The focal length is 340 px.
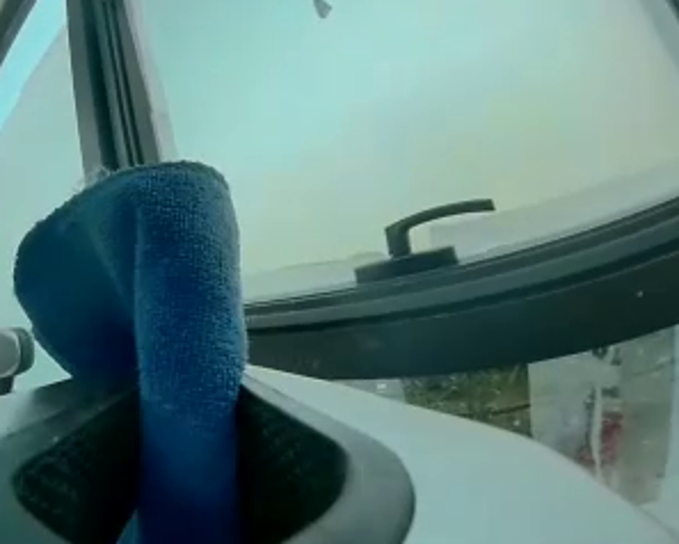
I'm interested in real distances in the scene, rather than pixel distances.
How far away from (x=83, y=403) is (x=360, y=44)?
1.614 feet

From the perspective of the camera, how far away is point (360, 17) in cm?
40.7

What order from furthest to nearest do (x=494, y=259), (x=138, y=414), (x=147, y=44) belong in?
1. (x=147, y=44)
2. (x=494, y=259)
3. (x=138, y=414)

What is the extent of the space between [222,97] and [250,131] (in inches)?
3.48

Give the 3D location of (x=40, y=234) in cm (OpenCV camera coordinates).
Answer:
(-8.6, -0.8, 7.5)

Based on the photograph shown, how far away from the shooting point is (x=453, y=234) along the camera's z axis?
417 mm

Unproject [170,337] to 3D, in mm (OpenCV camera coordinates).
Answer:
(-39, 17, 77)

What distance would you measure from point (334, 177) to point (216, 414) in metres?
0.417

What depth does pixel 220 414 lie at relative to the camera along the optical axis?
8.2 cm

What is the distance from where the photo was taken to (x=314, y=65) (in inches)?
17.48

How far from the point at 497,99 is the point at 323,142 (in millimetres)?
222

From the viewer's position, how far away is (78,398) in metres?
0.067

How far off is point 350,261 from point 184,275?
1.301ft

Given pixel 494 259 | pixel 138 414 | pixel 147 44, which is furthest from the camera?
pixel 147 44

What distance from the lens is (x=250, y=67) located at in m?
0.478

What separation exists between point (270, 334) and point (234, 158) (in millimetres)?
280

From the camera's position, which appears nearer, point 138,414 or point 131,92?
point 138,414

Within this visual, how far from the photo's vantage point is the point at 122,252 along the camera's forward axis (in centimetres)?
8.3

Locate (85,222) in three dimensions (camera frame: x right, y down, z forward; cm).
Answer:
(-7.1, -1.2, 7.9)

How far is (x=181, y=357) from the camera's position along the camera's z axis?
0.078 metres

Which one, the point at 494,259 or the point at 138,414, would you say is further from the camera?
the point at 494,259

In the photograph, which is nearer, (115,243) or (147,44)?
(115,243)

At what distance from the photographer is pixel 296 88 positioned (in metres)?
0.460
